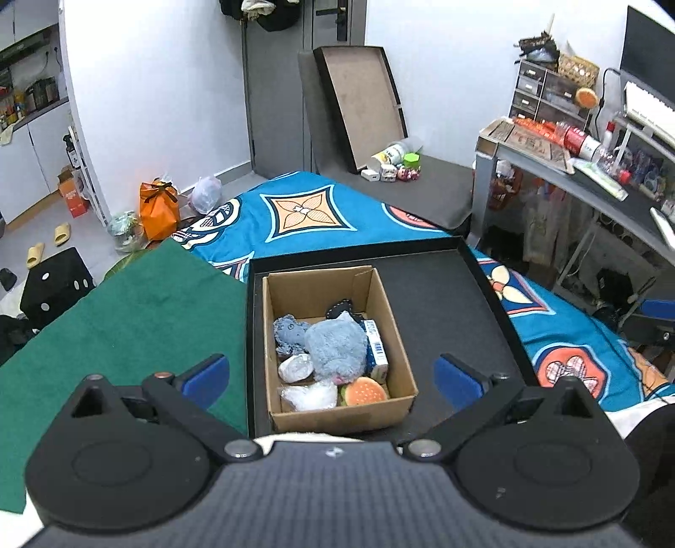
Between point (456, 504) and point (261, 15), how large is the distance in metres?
1.503

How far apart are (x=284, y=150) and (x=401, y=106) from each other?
29.79 inches

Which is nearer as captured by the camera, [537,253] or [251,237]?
[251,237]

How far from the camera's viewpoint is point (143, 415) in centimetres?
7.7

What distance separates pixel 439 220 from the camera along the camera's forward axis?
727 mm

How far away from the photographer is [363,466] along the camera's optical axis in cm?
5.3

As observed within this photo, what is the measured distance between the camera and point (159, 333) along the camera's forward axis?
46.8cm

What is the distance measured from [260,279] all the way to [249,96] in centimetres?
144.7

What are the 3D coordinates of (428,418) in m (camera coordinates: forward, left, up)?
(0.377, -0.127, -0.183)

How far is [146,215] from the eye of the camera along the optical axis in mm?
1244

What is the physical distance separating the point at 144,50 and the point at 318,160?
41.13 inches

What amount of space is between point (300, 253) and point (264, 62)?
4.340 ft

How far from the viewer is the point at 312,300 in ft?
1.520

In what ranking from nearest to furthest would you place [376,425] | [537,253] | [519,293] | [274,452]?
[274,452]
[376,425]
[519,293]
[537,253]

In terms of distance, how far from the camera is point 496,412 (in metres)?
0.069

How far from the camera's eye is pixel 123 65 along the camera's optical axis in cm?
88.9

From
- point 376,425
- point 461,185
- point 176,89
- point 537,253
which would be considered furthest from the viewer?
point 176,89

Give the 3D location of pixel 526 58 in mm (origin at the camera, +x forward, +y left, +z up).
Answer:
(560, -520, 600)

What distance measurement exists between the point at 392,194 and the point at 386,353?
55.7 centimetres

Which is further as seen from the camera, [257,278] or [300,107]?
[300,107]

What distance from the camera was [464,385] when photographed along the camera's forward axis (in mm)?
103

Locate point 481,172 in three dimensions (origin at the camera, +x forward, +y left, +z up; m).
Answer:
(0.591, -0.319, 0.234)
